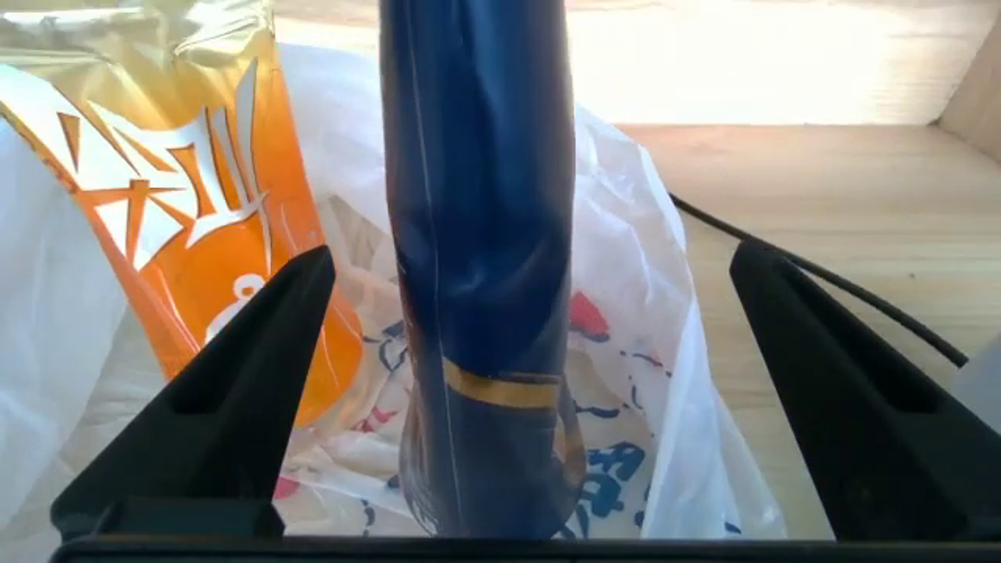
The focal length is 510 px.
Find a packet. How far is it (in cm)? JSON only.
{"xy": [144, 99], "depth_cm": 11.2}
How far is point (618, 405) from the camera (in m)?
0.208
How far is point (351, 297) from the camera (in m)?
0.251
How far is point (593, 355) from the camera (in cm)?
22.6
